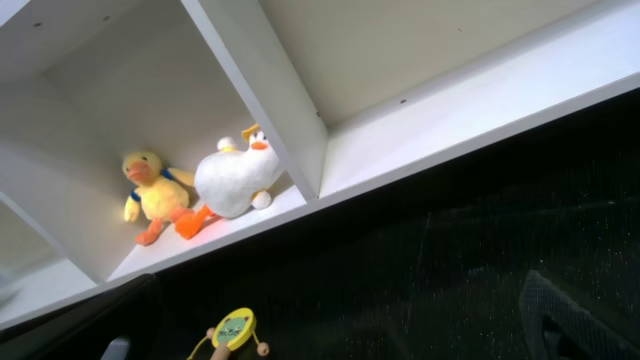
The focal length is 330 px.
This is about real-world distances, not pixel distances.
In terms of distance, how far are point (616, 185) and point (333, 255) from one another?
274 mm

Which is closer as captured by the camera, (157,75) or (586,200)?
(586,200)

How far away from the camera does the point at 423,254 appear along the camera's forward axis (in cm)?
32.1

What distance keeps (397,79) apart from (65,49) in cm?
43.9

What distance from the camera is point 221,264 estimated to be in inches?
19.72

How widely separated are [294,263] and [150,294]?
0.332m

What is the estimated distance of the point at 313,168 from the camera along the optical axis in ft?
1.153

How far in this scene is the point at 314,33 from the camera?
0.430 meters

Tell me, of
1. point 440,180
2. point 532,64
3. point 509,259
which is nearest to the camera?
point 509,259

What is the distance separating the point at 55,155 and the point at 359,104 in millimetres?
416

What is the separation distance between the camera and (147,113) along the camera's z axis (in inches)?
18.70

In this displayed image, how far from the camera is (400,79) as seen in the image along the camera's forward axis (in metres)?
0.458

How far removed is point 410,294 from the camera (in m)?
0.291

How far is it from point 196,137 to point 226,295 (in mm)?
232

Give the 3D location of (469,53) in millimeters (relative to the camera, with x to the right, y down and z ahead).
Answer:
(202, -173, 435)

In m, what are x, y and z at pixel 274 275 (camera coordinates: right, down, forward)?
(-0.055, 0.116, 0.410)

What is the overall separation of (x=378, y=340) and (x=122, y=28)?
47.1 centimetres

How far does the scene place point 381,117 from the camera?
425 millimetres

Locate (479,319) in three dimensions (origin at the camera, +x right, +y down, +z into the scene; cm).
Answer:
(12.0, 10.2, 24.2)

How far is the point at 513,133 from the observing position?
273 mm

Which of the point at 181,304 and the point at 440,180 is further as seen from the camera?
the point at 181,304

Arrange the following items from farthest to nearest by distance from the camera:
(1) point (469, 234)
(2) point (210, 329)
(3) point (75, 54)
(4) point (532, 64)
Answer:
(3) point (75, 54)
(2) point (210, 329)
(4) point (532, 64)
(1) point (469, 234)

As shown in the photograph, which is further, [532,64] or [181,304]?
[181,304]
